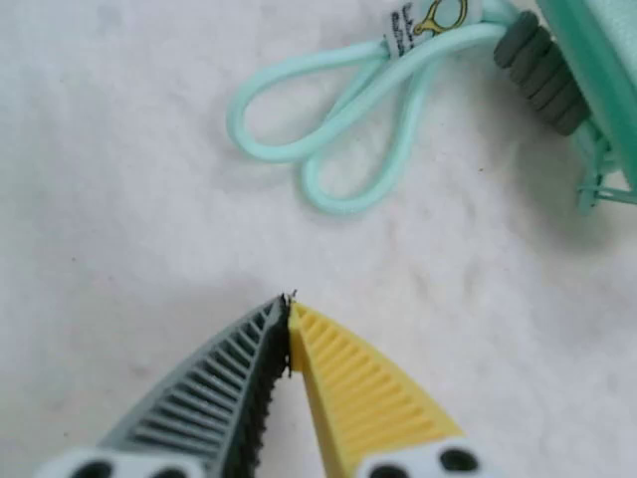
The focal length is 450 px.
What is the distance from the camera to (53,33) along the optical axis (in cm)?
18.0

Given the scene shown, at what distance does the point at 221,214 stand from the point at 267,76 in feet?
0.173

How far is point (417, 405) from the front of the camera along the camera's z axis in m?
0.092

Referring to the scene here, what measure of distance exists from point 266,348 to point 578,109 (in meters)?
0.122

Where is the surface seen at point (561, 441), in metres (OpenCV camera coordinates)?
(0.077, 0.064, 0.143)

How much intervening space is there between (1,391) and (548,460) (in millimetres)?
187

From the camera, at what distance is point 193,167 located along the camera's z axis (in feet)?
0.549

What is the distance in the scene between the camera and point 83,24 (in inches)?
7.07

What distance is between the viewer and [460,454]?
78mm

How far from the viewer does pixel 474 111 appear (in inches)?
6.34

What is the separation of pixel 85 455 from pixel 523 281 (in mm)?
134

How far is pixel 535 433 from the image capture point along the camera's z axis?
5.66 inches

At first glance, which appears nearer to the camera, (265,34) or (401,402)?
(401,402)

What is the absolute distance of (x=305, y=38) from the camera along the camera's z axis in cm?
17.0

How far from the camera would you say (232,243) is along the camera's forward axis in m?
0.162

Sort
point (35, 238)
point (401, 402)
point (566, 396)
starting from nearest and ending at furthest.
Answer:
point (401, 402)
point (566, 396)
point (35, 238)

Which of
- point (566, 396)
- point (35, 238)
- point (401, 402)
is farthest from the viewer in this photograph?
point (35, 238)

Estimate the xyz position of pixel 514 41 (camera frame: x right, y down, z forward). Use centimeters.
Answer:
(6.4, -6.4, 14.8)

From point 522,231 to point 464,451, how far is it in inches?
3.79

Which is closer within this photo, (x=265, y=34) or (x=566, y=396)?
(x=566, y=396)

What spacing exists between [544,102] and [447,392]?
10.1cm

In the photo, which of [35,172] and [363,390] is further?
[35,172]

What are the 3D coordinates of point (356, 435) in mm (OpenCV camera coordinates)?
(7, 37, 85)
